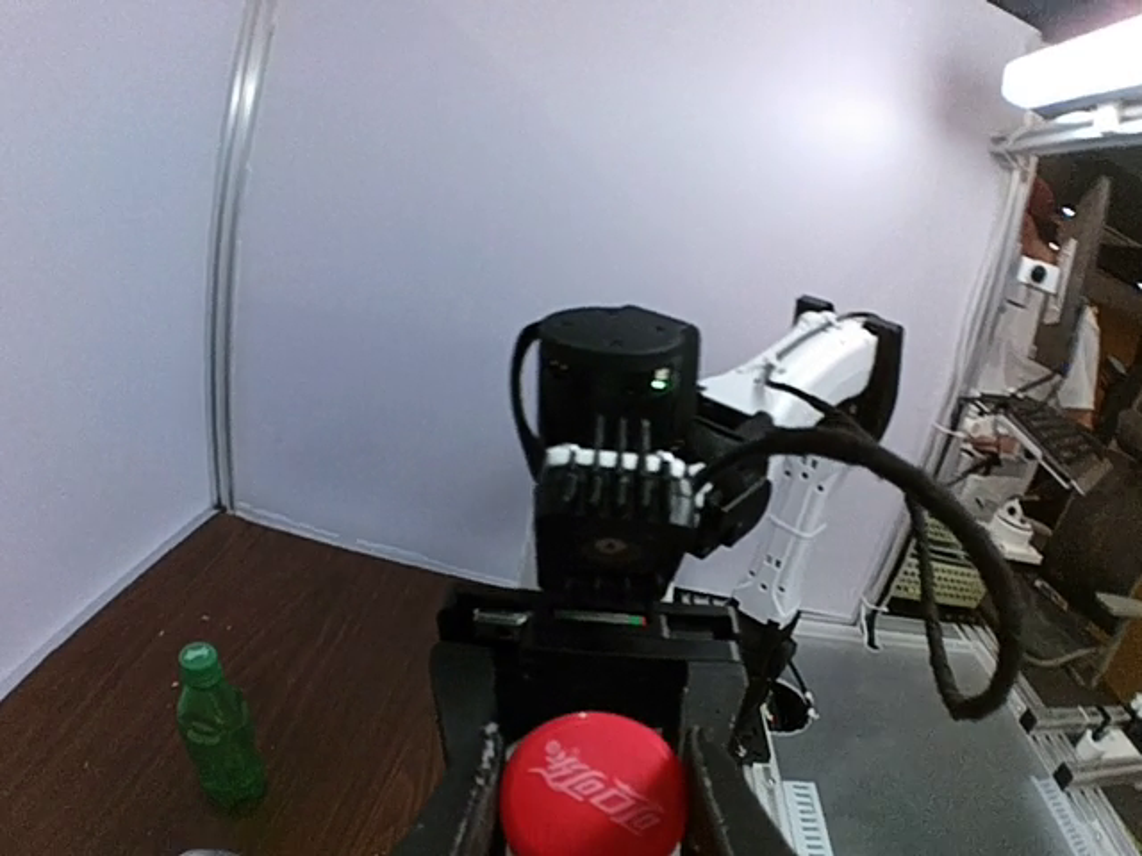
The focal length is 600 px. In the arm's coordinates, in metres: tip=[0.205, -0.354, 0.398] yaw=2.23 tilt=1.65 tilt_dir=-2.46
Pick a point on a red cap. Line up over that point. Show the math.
Red cap: pixel (593, 785)
Spot straight below the gripper: (593, 756)
Error right in the picture ≈ -0.001 m
Error up in the picture ≈ -0.013 m
Picture right, in the arm's axes = (cos(yaw), sin(yaw)) = (cos(2.23), sin(2.23)) = (-0.612, 0.790)
Picture up, in the arm's axes = (-sin(yaw), cos(yaw)) = (-0.790, -0.612)
Move = error right * picture right + error up * picture up = -0.001 * (-0.612, 0.790) + (-0.013) * (-0.790, -0.612) = (0.011, 0.007) m
New position = tip + move = (0.205, -0.354) + (0.011, 0.007) = (0.216, -0.347) m
Length of the move = sqrt(0.011^2 + 0.007^2) = 0.013 m
Lined up before the move (within 0.02 m)? 0.013 < 0.02, so yes
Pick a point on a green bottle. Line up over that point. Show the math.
Green bottle: pixel (216, 726)
Spot straight below the gripper: (593, 756)
Error right in the picture ≈ -0.235 m
Error up in the picture ≈ 0.188 m
Picture right, in the arm's axes = (cos(yaw), sin(yaw)) = (cos(2.23), sin(2.23)) = (-0.612, 0.790)
Picture up, in the arm's axes = (-sin(yaw), cos(yaw)) = (-0.790, -0.612)
Move = error right * picture right + error up * picture up = -0.235 * (-0.612, 0.790) + 0.188 * (-0.790, -0.612) = (-0.005, -0.301) m
New position = tip + move = (0.205, -0.354) + (-0.005, -0.301) = (0.200, -0.655) m
Length of the move = sqrt((-0.005)^2 + (-0.301)^2) = 0.301 m
Lined up before the move (within 0.02 m)? 0.301 >= 0.02, so no
